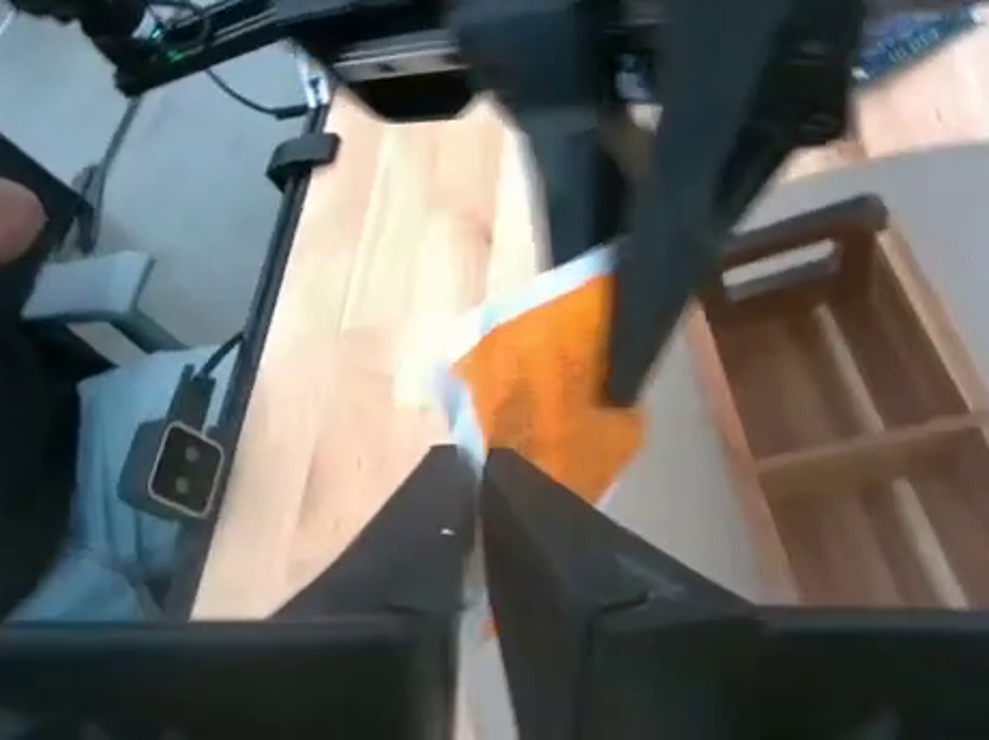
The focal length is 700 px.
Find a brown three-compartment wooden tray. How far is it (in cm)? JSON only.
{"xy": [902, 511], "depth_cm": 23.9}
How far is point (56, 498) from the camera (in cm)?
71.9
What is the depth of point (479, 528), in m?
0.094
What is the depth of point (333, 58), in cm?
18.6
